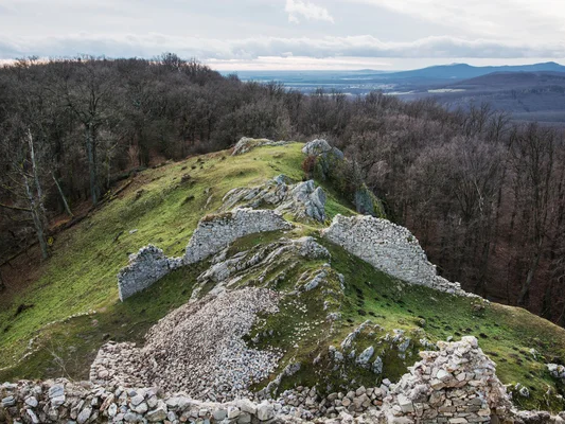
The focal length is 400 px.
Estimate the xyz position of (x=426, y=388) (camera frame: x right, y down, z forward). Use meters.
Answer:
(3.56, 4.36, 9.87)

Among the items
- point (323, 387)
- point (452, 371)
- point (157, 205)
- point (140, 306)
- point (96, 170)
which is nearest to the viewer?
point (452, 371)

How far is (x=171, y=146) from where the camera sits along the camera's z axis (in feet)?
221

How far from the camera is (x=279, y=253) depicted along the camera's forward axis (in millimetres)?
20973

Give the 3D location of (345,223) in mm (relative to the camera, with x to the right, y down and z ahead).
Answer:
(3521, 626, 22560)

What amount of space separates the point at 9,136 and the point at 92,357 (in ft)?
126

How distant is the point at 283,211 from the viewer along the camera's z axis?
28.9 meters

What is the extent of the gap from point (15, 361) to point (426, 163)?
41639 millimetres

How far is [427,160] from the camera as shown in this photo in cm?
4654

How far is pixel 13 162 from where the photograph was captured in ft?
136

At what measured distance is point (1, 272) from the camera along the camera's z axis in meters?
42.6

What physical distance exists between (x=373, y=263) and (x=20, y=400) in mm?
17210

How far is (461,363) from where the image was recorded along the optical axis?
32.4 feet

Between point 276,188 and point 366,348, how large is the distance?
2039 cm

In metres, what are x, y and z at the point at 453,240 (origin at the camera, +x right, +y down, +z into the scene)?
(16.98, 2.79, 39.73)

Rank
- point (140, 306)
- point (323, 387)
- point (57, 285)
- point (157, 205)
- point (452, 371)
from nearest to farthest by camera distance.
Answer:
point (452, 371) < point (323, 387) < point (140, 306) < point (57, 285) < point (157, 205)

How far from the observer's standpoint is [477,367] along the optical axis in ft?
32.5

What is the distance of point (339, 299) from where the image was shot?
58.4ft

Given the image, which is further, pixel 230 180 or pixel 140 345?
pixel 230 180

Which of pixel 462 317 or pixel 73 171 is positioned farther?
pixel 73 171

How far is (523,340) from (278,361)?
39.5 ft

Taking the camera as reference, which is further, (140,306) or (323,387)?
(140,306)

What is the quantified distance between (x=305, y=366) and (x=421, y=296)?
9527 millimetres
